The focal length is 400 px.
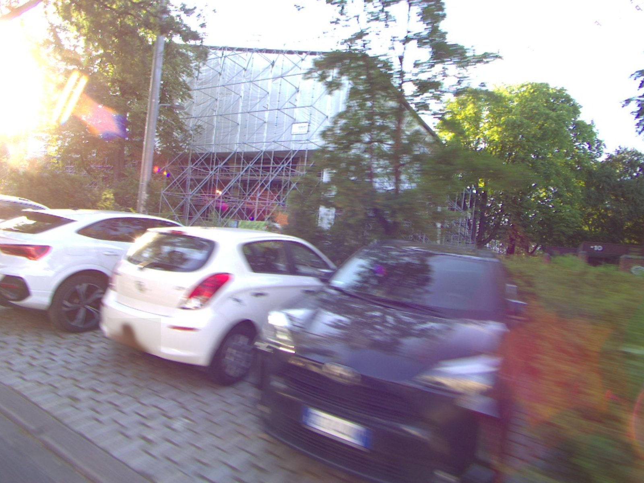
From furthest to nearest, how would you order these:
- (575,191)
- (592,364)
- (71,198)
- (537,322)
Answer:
(575,191) > (71,198) > (537,322) > (592,364)

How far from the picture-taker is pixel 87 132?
951 inches

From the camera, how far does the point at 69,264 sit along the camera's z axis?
15.8 ft

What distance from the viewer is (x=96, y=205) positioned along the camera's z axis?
14664mm

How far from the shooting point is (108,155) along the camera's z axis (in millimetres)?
30362

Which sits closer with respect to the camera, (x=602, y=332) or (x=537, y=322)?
(x=602, y=332)

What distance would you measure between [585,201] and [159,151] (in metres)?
41.5

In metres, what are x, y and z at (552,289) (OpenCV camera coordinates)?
(3.20, 0.65, 5.61)

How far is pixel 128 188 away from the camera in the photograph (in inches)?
977

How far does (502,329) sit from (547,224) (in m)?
43.5

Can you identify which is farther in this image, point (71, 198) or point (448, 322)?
point (71, 198)

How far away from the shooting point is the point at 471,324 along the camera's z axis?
8.71ft

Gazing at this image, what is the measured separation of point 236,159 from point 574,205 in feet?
108

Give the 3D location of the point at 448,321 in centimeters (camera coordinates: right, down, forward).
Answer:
(88, 54, 277)

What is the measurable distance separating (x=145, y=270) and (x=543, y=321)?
15.5 feet

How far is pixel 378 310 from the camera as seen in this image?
285 centimetres

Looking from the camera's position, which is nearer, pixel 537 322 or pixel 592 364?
pixel 592 364

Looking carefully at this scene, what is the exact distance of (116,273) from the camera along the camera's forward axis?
434 centimetres

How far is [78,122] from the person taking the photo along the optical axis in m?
23.6

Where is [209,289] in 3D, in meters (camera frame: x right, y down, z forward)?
(-1.05, 0.43, 3.67)

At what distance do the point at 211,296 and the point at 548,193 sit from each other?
132 feet

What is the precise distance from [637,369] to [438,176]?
443 cm

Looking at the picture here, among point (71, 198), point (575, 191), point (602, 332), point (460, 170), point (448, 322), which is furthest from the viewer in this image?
point (575, 191)
